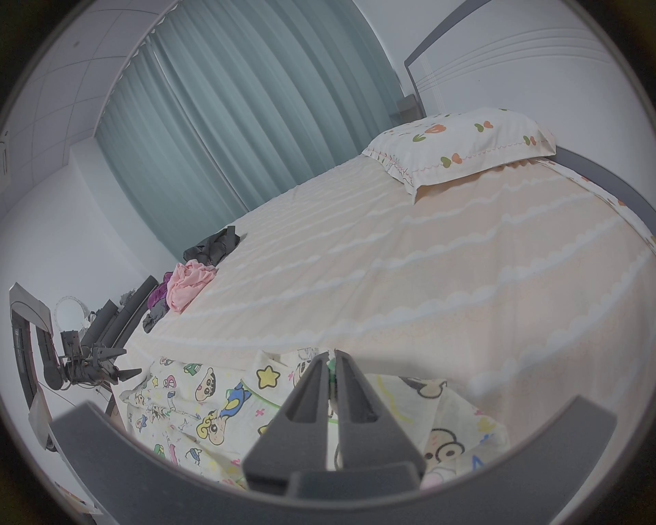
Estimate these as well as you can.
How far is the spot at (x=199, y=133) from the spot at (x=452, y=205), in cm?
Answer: Roughly 195 centimeters
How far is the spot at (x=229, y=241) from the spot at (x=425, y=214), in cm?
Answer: Roughly 69 centimeters
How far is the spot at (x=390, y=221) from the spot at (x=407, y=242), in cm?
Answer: Roughly 7 centimeters
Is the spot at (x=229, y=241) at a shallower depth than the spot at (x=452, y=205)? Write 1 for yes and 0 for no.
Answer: 0
